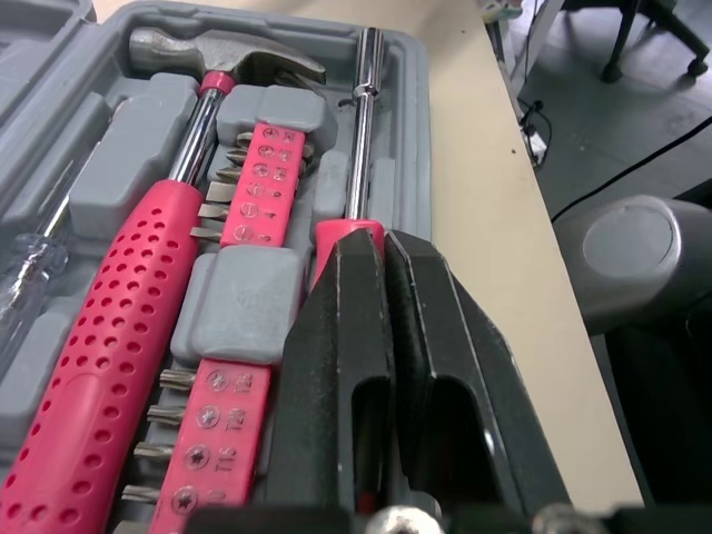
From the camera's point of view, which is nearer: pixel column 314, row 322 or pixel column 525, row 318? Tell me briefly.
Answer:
pixel column 314, row 322
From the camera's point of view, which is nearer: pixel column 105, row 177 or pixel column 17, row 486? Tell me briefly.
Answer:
pixel column 17, row 486
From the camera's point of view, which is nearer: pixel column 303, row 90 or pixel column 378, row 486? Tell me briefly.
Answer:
pixel column 378, row 486
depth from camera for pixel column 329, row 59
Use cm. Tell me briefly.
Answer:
About 16.8 centimetres.
